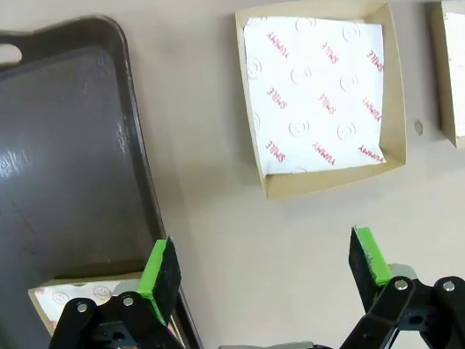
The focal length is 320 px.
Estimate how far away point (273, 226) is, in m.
0.281
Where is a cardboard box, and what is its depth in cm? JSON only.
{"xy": [278, 186], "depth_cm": 25.9}
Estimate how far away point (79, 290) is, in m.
0.232
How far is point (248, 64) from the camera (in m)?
0.252
